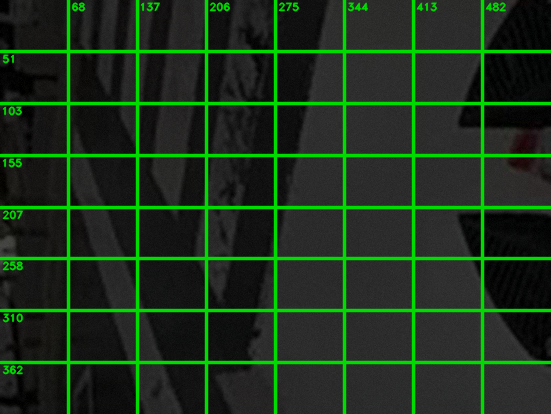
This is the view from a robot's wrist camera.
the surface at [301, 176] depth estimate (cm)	64.5
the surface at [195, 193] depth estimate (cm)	327.5
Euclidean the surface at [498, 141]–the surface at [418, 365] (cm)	17.2
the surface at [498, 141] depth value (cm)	41.3
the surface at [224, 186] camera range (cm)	291.9
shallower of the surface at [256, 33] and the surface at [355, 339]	surface at [355, 339]
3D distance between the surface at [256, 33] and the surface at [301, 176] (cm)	203.9
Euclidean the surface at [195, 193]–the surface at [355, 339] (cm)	274.8
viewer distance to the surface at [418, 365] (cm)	49.4
